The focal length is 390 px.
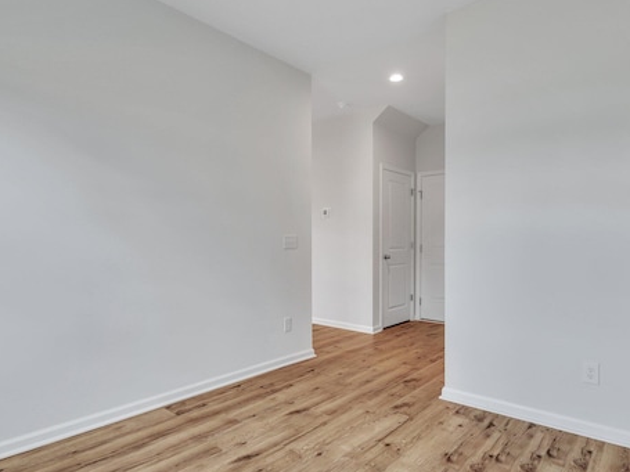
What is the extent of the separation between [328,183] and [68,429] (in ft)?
12.4

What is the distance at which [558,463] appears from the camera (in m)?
1.95

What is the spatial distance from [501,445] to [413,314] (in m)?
3.42

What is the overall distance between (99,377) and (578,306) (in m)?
2.90

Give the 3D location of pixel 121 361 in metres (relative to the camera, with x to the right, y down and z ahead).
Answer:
(-1.23, 0.80, 2.48)

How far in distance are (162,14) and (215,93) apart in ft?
1.95

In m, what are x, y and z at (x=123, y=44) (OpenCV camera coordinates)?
(-1.21, -1.21, 2.53)

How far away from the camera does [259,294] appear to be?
333cm

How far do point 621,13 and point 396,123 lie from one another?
114 inches

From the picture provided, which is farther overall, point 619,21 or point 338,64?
point 338,64

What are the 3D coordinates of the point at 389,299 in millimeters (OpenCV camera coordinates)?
(982, 838, 5091)

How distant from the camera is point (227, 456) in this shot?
2038 mm

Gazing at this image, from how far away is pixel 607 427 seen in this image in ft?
7.06

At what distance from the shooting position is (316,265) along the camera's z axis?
17.3 feet

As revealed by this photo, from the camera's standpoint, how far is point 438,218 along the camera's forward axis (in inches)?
212

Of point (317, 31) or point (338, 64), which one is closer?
point (317, 31)

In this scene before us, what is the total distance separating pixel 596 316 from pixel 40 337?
3.12 m

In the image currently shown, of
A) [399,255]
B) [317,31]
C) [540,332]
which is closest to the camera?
[540,332]

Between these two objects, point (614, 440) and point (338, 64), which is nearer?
point (614, 440)

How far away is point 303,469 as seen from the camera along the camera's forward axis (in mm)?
1907

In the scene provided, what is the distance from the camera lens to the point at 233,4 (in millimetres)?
2733

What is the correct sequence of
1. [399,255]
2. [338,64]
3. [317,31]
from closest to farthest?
[317,31], [338,64], [399,255]

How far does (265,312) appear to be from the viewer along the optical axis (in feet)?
11.1
